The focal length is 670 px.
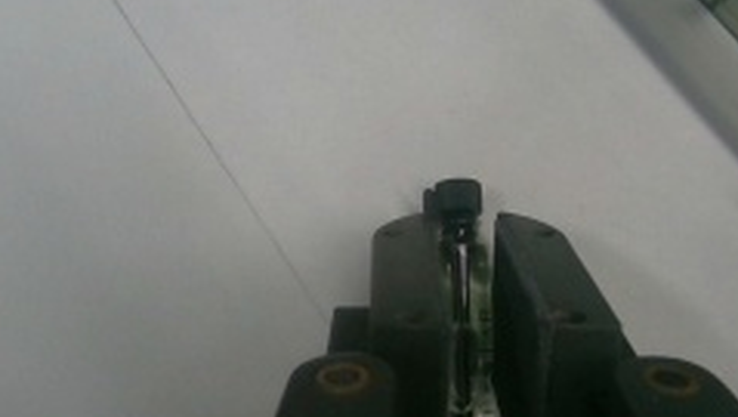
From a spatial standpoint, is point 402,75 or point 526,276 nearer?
point 526,276

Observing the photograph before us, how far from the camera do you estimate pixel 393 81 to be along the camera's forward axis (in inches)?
4.89

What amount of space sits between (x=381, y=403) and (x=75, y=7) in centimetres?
10.6

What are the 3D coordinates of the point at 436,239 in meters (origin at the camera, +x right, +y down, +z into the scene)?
(0.010, 0.004, 0.093)

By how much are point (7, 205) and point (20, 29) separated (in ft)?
0.116

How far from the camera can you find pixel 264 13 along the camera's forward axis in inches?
5.12

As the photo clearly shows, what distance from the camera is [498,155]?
119 mm

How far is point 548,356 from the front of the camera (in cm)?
7.1

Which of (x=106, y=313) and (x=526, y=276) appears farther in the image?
(x=106, y=313)

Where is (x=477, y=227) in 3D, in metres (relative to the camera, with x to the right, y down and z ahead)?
(0.016, 0.003, 0.096)

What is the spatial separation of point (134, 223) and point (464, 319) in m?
0.064

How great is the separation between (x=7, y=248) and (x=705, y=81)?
0.421ft

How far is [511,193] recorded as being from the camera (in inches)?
4.59

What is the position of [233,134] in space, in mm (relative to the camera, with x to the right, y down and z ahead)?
(-24, -13, 124)

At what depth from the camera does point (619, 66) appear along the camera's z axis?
0.398 ft

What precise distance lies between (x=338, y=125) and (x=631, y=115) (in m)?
0.053

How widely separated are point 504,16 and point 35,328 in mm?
101

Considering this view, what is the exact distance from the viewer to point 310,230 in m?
0.118

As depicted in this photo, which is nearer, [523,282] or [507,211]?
[523,282]

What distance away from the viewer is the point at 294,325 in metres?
0.114

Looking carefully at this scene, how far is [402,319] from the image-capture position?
7.7cm
